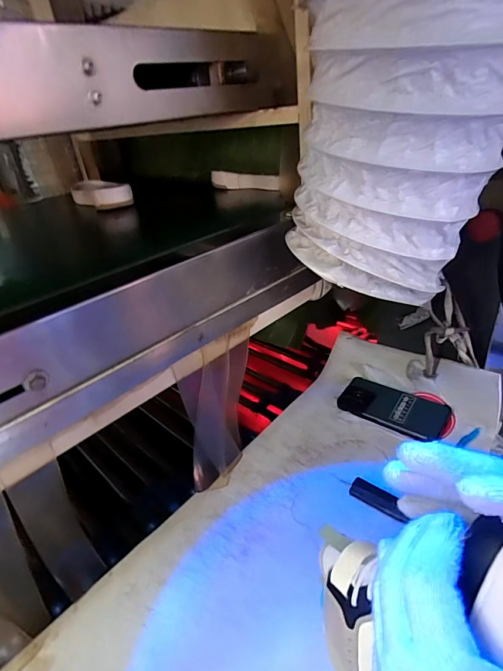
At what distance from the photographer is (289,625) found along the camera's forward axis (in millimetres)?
398

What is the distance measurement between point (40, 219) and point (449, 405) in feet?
3.63

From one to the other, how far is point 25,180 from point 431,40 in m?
1.07

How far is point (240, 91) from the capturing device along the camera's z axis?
1.683ft

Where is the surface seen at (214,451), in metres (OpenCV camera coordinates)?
(-0.054, 0.170, 0.552)

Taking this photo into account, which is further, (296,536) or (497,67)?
(296,536)

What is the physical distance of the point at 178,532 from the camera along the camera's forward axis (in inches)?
19.25

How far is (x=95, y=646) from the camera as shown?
1.301 feet

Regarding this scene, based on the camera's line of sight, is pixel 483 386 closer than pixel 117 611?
No

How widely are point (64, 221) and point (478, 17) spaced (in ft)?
3.57

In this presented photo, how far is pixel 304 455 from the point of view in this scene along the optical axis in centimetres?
58.2

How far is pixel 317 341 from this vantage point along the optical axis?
86.0 cm

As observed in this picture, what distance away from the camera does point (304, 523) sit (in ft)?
1.60

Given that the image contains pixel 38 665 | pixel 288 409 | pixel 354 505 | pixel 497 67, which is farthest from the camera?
pixel 288 409

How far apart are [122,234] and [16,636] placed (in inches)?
25.40

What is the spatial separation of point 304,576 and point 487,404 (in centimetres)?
36.4

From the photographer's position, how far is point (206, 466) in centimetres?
53.4

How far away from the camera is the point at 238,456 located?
0.59 meters

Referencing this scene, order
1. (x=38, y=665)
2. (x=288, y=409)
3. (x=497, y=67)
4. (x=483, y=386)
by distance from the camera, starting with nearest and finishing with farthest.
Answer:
(x=497, y=67), (x=38, y=665), (x=483, y=386), (x=288, y=409)

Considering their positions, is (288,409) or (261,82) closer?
(261,82)

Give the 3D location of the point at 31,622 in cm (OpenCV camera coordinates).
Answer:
(-23.5, 30.6, 40.2)

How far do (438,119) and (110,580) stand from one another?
0.60 metres

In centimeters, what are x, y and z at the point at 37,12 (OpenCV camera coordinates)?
(-49.6, -74.9, 87.4)
